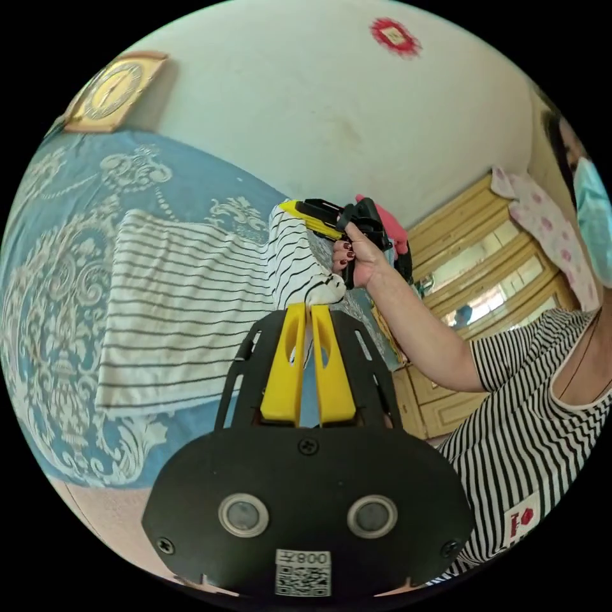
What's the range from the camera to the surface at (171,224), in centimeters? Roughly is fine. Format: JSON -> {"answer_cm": 33}
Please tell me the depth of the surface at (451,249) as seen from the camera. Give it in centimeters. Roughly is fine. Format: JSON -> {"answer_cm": 139}
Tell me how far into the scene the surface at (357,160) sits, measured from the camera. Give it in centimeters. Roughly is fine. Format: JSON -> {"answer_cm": 90}
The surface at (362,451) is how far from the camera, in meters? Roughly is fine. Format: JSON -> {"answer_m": 0.05}
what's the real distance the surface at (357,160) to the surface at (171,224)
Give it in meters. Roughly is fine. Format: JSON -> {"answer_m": 1.16}
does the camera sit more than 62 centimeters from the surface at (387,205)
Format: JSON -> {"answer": true}
